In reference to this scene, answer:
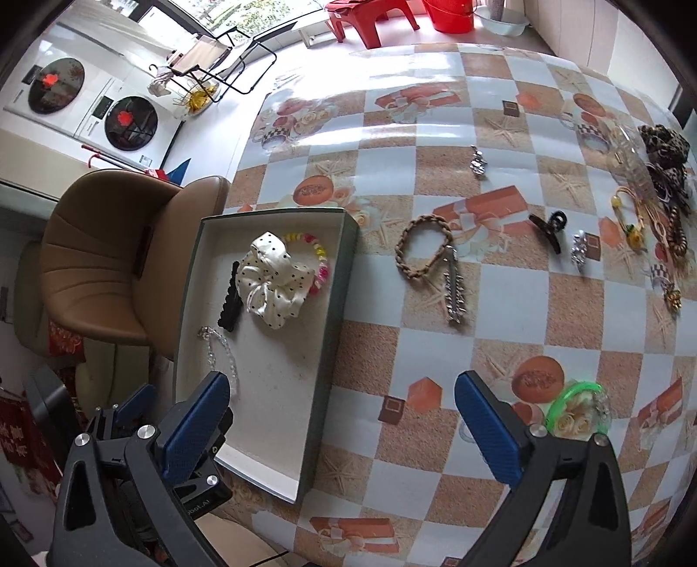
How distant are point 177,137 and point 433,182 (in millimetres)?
2404

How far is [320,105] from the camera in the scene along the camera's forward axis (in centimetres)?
30.5

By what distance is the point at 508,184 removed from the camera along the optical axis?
204mm

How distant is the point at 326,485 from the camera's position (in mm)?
232

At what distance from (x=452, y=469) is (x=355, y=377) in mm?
129

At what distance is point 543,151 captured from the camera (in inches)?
7.43

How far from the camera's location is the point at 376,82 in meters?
0.274

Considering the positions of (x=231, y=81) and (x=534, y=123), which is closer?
(x=534, y=123)

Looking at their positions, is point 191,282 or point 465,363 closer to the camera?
point 465,363

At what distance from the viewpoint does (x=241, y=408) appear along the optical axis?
0.282 metres

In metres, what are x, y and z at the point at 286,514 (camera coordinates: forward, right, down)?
(0.238, -0.065, 0.258)

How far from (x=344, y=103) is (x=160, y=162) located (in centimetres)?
213.3

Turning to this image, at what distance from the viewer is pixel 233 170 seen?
1219mm

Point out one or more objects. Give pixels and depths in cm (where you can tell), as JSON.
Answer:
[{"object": "silver clip", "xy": [453, 290], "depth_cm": 20.9}, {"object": "white polka-dot scrunchie", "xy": [272, 279], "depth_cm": 23.8}, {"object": "grey tray", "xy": [344, 279], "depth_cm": 24.5}, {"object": "coloured bead bracelet", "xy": [316, 262]}, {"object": "clear bead bracelet", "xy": [220, 349]}, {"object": "braided brown band", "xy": [423, 253]}]

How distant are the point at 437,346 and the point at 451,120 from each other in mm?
243

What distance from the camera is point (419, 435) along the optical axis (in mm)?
208

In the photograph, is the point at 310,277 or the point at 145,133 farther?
the point at 145,133

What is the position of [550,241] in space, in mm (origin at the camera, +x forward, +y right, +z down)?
(179, 184, -49)
